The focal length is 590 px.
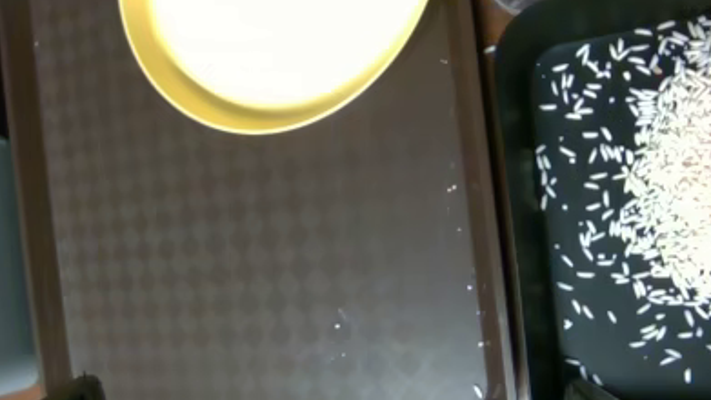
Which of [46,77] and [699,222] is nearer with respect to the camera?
[699,222]

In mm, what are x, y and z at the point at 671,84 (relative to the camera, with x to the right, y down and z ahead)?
(129, -47, 248)

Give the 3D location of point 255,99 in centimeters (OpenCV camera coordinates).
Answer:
(-5.4, -5.4, 31.6)

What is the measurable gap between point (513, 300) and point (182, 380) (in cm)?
20.1

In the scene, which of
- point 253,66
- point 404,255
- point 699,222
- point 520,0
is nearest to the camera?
point 699,222

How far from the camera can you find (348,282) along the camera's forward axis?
0.304 metres

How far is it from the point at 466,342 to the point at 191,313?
16.1 centimetres

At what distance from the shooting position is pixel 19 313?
0.380 metres

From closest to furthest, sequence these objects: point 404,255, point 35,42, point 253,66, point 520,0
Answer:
point 520,0 < point 404,255 < point 253,66 < point 35,42

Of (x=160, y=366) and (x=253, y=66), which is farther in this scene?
(x=160, y=366)

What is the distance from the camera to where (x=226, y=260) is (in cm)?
33.1

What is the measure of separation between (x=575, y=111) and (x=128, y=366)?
29.5cm

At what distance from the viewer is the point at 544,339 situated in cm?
26.7

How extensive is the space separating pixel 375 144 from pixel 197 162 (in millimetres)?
109

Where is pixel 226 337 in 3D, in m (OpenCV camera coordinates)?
(-0.074, 0.079, 0.333)

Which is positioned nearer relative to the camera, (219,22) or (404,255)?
(404,255)

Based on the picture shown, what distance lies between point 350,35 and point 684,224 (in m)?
0.172

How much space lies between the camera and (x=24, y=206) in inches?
14.97

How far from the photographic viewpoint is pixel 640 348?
0.839ft

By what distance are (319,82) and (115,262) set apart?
0.176 metres

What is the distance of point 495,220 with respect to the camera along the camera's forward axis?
270 mm

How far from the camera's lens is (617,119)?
257mm

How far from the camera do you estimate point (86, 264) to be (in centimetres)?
37.1
